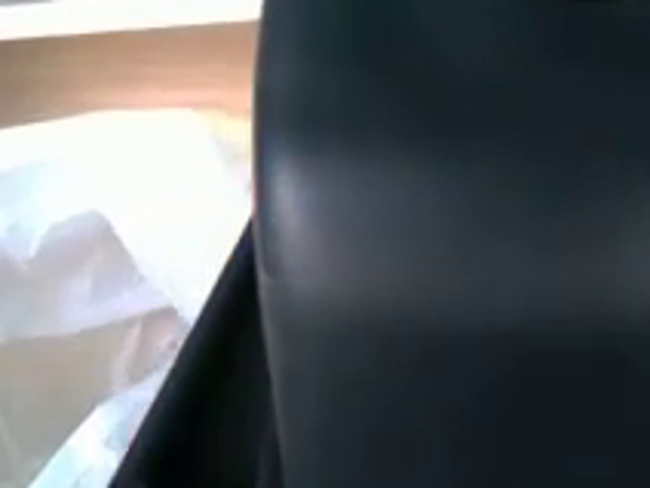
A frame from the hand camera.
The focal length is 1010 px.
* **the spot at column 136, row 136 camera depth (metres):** 0.43
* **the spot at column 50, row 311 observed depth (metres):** 0.47
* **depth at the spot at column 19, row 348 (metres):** 0.48
